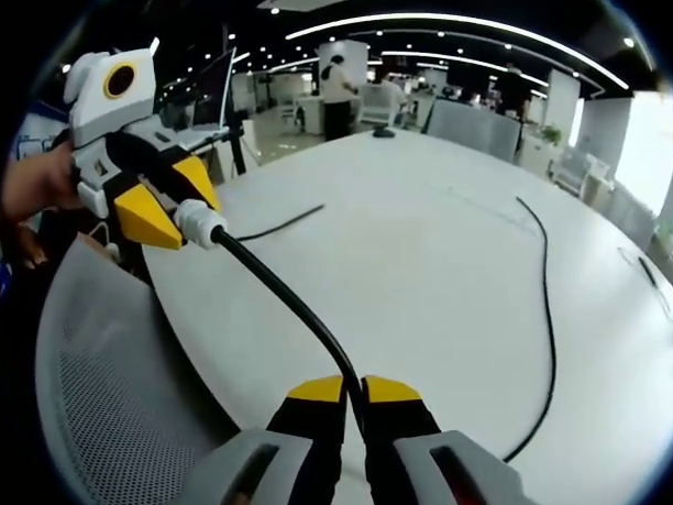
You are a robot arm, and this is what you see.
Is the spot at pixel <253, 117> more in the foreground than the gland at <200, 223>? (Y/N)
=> N
